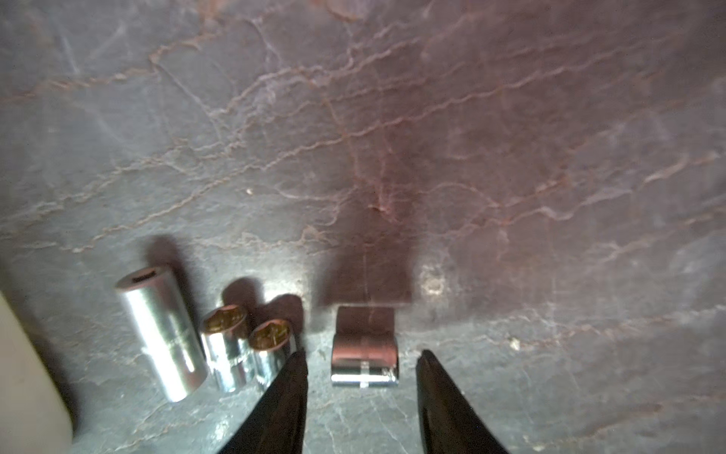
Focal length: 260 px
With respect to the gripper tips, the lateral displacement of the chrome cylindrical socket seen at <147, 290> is 7 centimeters left.
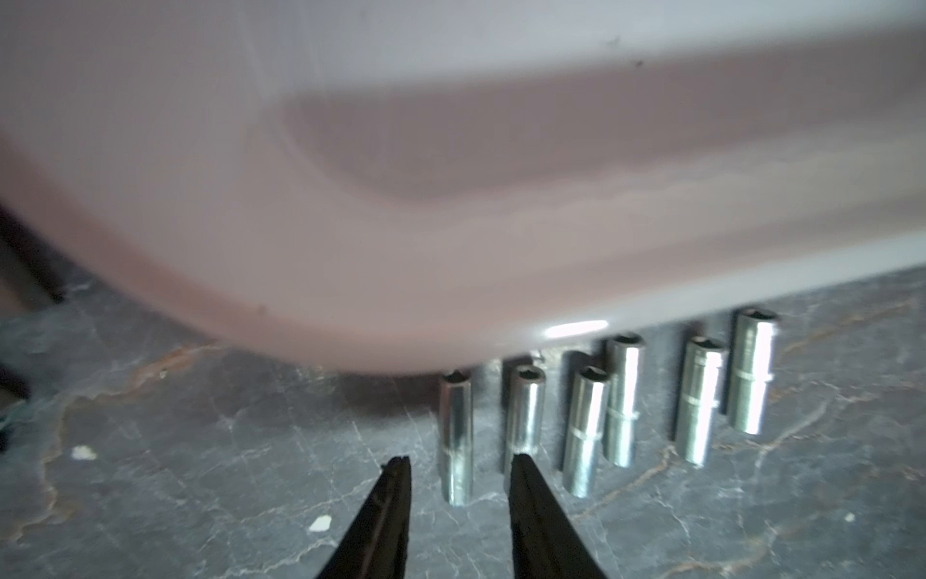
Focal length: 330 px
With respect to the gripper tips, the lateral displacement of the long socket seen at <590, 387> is 5 centimeters right.
